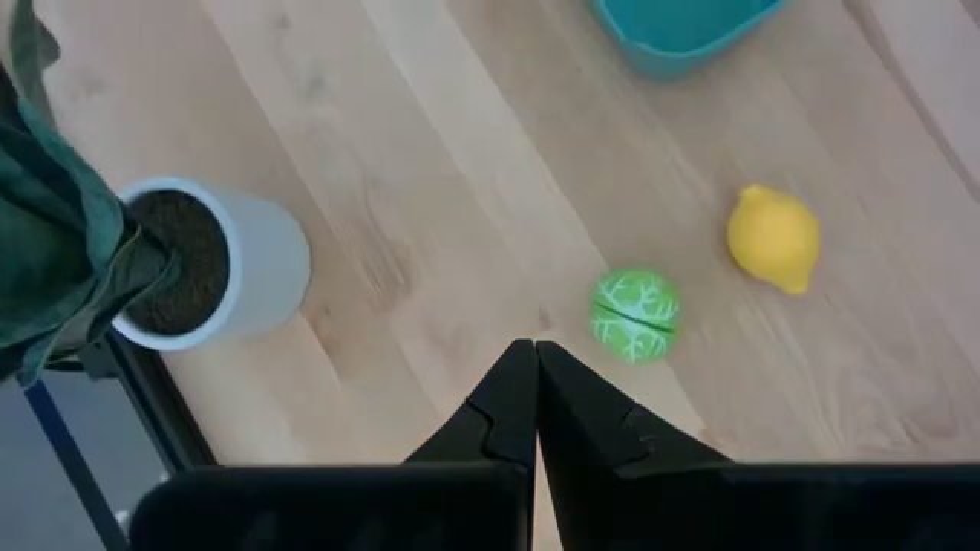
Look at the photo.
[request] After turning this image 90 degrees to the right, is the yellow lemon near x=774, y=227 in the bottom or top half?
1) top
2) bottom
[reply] 2) bottom
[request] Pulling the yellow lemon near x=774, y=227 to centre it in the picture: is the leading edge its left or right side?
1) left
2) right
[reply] 1) left
